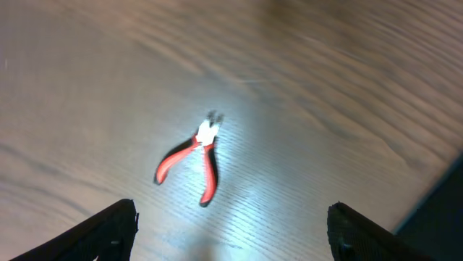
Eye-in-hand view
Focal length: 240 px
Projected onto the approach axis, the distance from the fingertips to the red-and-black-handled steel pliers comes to 15.9 centimeters.
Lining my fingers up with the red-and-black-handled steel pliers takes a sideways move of 3.2 centimeters left.
